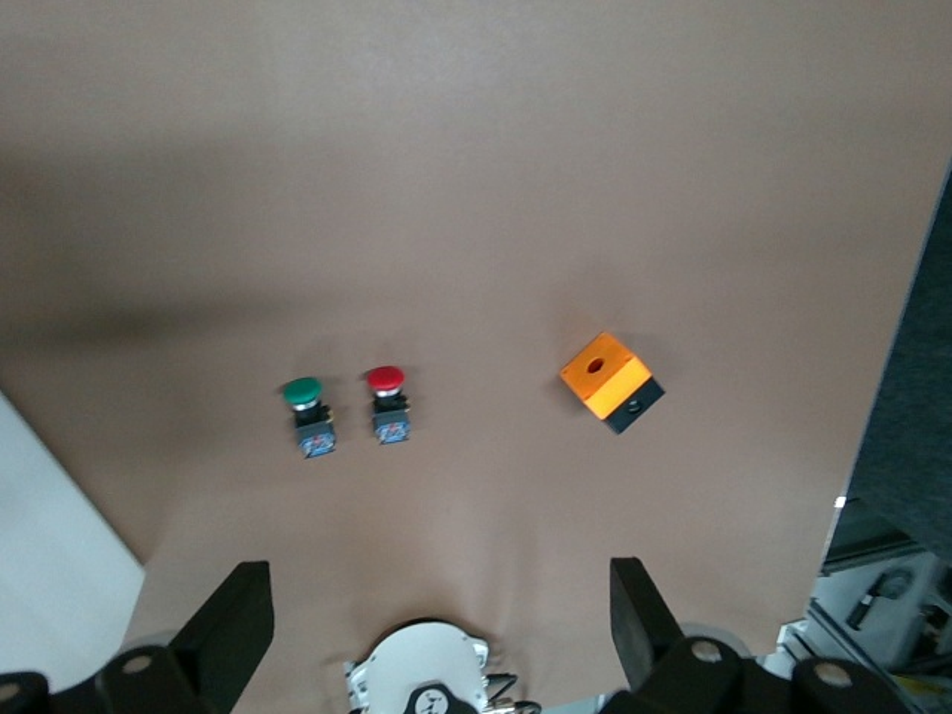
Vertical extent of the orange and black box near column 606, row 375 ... 77 millimeters
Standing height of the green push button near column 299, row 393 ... 33 millimeters
